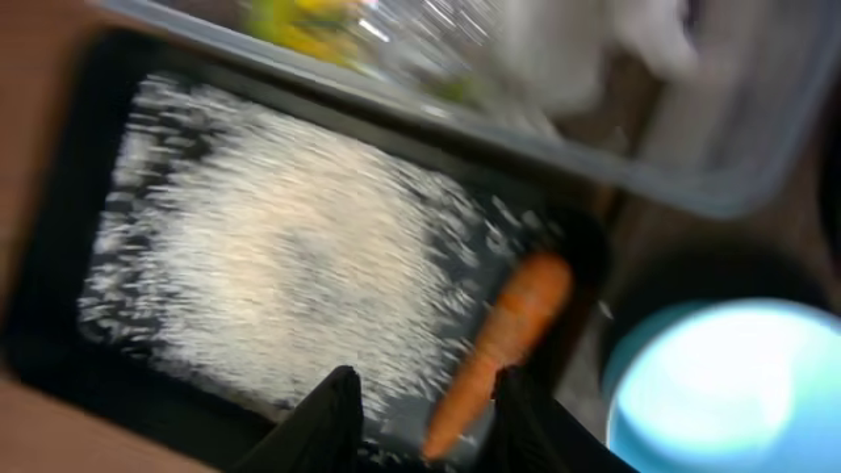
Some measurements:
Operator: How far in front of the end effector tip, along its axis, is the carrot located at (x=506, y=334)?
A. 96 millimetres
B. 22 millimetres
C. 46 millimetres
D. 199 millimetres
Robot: A. 96 millimetres
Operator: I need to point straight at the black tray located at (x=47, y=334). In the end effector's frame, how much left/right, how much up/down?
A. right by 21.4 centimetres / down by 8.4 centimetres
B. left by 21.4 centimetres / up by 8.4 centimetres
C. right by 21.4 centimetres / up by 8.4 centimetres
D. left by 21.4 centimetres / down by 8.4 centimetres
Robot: D. left by 21.4 centimetres / down by 8.4 centimetres
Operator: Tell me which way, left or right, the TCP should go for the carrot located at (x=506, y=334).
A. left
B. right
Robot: B. right
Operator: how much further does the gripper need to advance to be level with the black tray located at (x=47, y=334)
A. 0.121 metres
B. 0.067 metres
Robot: A. 0.121 metres
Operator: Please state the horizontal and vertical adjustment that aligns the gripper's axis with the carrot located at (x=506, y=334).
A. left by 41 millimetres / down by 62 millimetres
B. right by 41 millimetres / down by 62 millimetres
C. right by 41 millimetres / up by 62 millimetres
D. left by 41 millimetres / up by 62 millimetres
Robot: B. right by 41 millimetres / down by 62 millimetres
